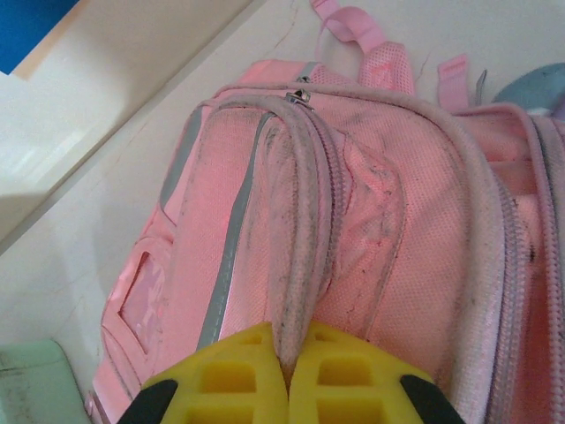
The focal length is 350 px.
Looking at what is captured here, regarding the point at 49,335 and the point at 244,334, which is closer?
the point at 244,334

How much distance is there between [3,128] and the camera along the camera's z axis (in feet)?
1.385

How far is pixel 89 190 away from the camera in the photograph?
1.591 feet

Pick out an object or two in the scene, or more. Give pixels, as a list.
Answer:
- backpack (388, 230)

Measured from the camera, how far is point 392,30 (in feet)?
1.215

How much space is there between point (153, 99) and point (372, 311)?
19.13 inches

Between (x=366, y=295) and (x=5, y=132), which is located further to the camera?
(x=5, y=132)

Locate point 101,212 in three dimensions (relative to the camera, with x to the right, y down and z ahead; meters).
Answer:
(-0.246, 0.003, 0.465)

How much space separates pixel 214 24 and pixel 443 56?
0.304 m

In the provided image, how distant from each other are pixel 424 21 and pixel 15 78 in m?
0.454

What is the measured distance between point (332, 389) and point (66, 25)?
0.468 m

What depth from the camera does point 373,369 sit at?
0.067 meters

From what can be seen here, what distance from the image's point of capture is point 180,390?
60 mm

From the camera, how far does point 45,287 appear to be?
467 millimetres

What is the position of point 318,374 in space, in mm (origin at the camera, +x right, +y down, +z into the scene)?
(7, 32, 67)

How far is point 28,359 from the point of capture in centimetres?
38.4

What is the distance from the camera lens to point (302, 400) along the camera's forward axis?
2.28 inches

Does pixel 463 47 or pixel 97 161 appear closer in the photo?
pixel 463 47
